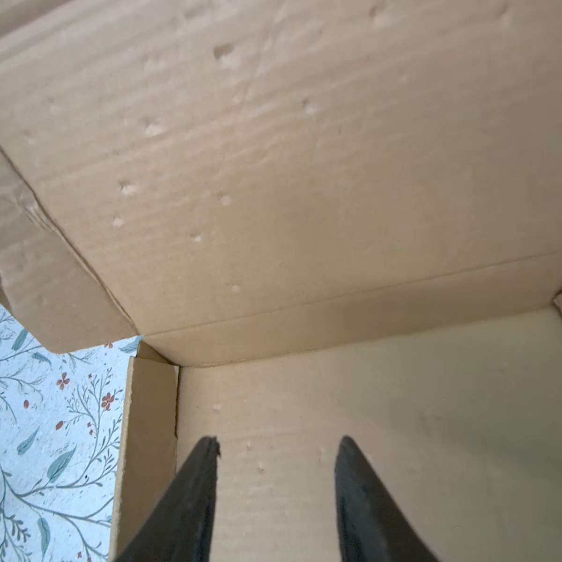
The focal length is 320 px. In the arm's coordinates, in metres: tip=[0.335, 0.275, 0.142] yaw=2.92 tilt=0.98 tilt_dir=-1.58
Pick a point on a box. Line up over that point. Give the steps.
Box: at (337, 184)
Spot straight below the gripper: (332, 450)
Offset right in the image ≈ 0.028 m
Offset up in the image ≈ 0.101 m
Image right, in the arm's axes = (cos(yaw), sin(yaw)) = (cos(2.92), sin(2.92)) = (-0.976, 0.220)
Image up, in the arm's axes = (-sin(yaw), cos(yaw)) = (-0.220, -0.976)
Move = offset right · image right + offset up · image up = 0.028 · (-0.976, 0.220) + 0.101 · (-0.220, -0.976) = (-0.050, -0.092) m
New position = tip + move = (0.335, 0.275) + (-0.050, -0.092) = (0.285, 0.183) m
Distance to move = √((-0.050)² + (-0.092)²) = 0.105 m
Lined up before the move (within 0.02 m)? 0.105 ≥ 0.02, so no
